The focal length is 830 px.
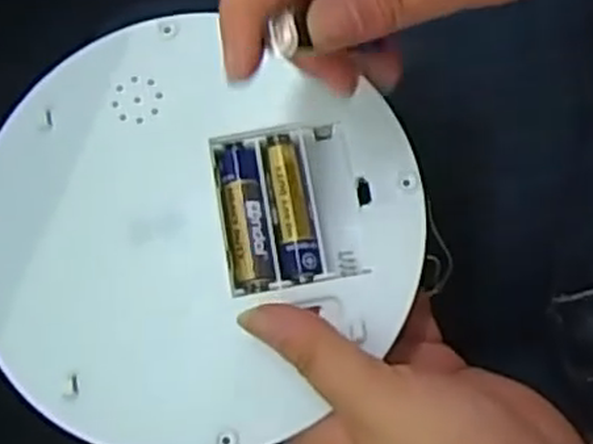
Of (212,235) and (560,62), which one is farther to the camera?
(560,62)

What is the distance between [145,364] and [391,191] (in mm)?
100

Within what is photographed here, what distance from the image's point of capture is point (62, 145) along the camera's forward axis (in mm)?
292

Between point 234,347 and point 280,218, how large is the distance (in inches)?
1.84

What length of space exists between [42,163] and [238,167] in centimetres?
6.7

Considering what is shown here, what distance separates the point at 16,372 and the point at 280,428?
0.087 meters

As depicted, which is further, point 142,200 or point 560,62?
point 560,62

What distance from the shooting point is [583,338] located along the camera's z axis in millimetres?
306

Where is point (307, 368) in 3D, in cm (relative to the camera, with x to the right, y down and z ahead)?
(0.3, 4.5, 25.9)

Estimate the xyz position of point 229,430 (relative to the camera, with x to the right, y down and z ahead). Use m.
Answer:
(-0.021, 0.066, 0.265)

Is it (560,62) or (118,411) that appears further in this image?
(560,62)

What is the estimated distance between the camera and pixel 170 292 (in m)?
0.280

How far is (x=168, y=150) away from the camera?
292 millimetres

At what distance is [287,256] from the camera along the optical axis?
283 millimetres

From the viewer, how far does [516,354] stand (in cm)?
38.2

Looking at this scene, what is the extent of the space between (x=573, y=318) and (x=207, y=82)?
0.162 m

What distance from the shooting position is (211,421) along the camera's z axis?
0.266m

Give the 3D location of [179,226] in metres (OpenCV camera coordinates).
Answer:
(-0.040, 0.002, 0.285)

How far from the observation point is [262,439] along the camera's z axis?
0.263 metres

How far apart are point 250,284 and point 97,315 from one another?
5.1cm

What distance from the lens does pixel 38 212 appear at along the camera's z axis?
0.941 ft
